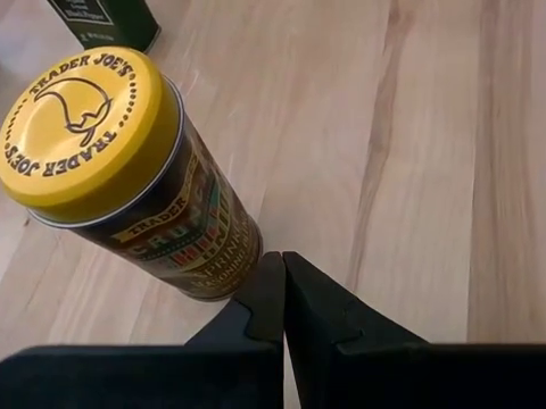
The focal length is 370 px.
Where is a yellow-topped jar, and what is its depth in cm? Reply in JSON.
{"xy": [106, 165], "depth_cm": 8.0}
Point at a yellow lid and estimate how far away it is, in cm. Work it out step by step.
Position in the image: (88, 132)
Edges: (11, 195), (162, 78)
Apparent span = √((162 - 11)² + (195 - 78)²) = 191 px
Actual span ≈ 4.5 cm
Depth = focal length × actual span / apparent span = 370 × 4.5 / 191 = 8.7 cm
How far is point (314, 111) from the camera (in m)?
0.201
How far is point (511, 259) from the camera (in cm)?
14.7
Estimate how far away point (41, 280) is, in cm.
20.2
